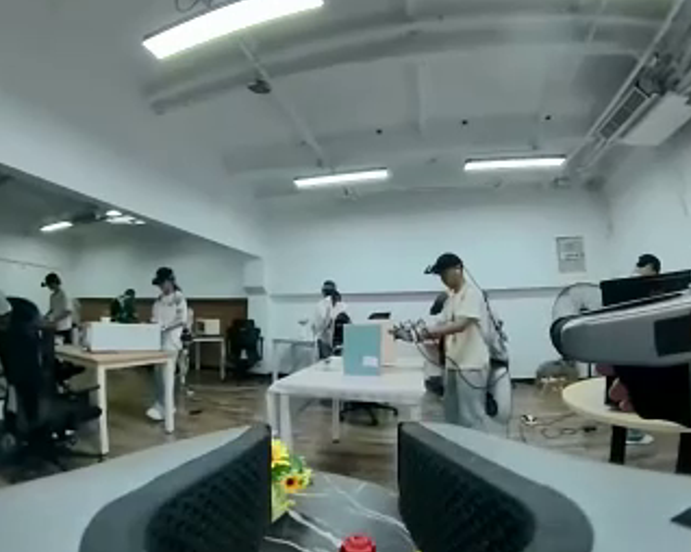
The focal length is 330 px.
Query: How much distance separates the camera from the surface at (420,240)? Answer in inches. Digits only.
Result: 209.4
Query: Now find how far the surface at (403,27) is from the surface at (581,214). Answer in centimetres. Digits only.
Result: 430.2
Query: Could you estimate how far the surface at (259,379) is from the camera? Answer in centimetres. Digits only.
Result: 524.9
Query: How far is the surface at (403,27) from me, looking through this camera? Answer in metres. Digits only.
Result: 2.517
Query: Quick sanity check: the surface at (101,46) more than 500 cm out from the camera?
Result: No.
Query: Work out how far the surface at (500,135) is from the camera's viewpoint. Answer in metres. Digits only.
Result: 4.124
